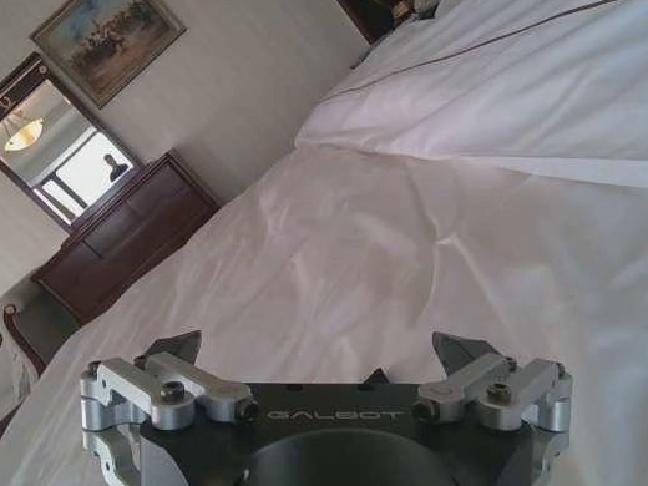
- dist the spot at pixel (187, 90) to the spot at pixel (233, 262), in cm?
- around 263.1 cm
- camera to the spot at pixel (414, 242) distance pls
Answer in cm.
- around 55.7 cm
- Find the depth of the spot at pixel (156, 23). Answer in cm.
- around 309.8 cm
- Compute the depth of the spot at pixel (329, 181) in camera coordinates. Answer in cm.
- around 92.1 cm
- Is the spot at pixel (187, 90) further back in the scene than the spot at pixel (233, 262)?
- yep
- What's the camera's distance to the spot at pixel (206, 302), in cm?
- around 88.3 cm
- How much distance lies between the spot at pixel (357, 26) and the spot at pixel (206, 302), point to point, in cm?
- around 299.5 cm
